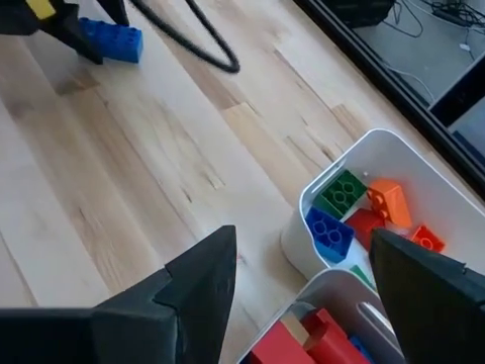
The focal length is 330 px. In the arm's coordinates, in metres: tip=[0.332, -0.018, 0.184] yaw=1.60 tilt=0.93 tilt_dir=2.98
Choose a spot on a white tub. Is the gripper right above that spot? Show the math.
White tub: at (473, 233)
Spot straight below the gripper: (231, 325)
Gap right in the picture ≈ 0.213 m
Gap up in the picture ≈ 0.080 m
Picture right, in the arm's axes = (cos(yaw), sin(yaw)) = (cos(1.60), sin(1.60)) = (-0.029, 1.000)
Picture up, in the arm's axes = (-sin(yaw), cos(yaw)) = (-1.000, -0.029)
Move = gap right · picture right + gap up · picture up = 0.213 · (-0.029, 1.000) + 0.080 · (-1.000, -0.029) = (-0.086, 0.211) m
New position = tip + move = (0.332, -0.018) + (-0.086, 0.211) = (0.246, 0.193) m
Distance to move = √((-0.086)² + 0.211²) = 0.228 m
Lined up (within 0.02 m)? 0.228 ≥ 0.02, so no
